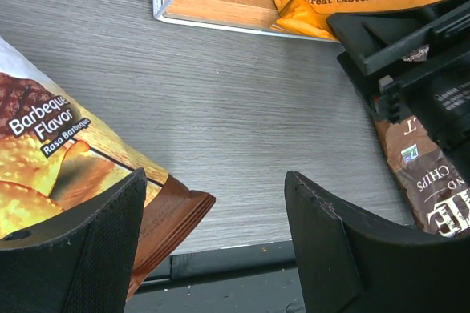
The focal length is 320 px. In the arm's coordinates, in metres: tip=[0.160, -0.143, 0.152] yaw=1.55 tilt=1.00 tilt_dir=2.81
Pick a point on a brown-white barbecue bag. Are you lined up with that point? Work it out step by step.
Brown-white barbecue bag: pixel (40, 155)
Spot straight below the gripper: (172, 172)
Error right in the image ≈ -0.077 m
Error up in the image ≈ 0.011 m
Image right, in the arm's axes = (cos(yaw), sin(yaw)) = (cos(1.55), sin(1.55)) = (0.021, 1.000)
Image up, in the arm's axes = (-sin(yaw), cos(yaw)) = (-1.000, 0.021)
Move = error right * image right + error up * image up = -0.077 * (0.021, 1.000) + 0.011 * (-1.000, 0.021) = (-0.013, -0.077) m
Goal = tip + move = (0.160, -0.143) + (-0.013, -0.077) = (0.147, -0.220) m
Distance to move = sqrt((-0.013)^2 + (-0.077)^2) = 0.078 m
Lined up (within 0.02 m)? 0.078 >= 0.02, so no
